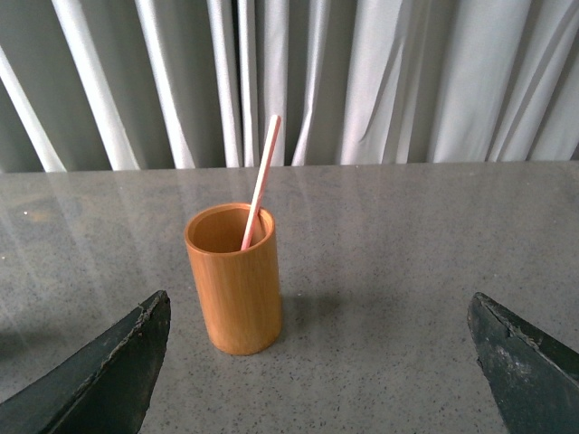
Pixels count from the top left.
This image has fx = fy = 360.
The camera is 31.2 centimetres above the work surface.
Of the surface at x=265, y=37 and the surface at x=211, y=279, the surface at x=265, y=37 is higher.
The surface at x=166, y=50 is 21.8 centimetres above the work surface.
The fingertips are 23.6 centimetres off the work surface.
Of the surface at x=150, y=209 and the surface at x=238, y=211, the surface at x=150, y=209 is lower.
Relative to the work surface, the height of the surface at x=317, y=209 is 0.0 centimetres.
